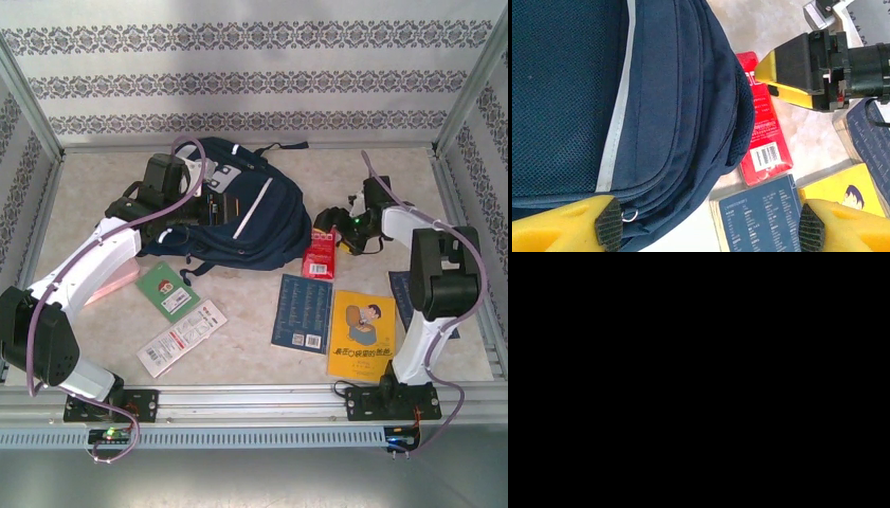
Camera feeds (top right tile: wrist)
What's the forward offset of the bag at (552, 63) from the fingertips along the tool axis?
A) 7.0 cm
B) 15.4 cm
C) 33.6 cm
Answer: B) 15.4 cm
which way to nudge the arm for the bag at (552, 63), left or right
A) right
B) left
Answer: B) left
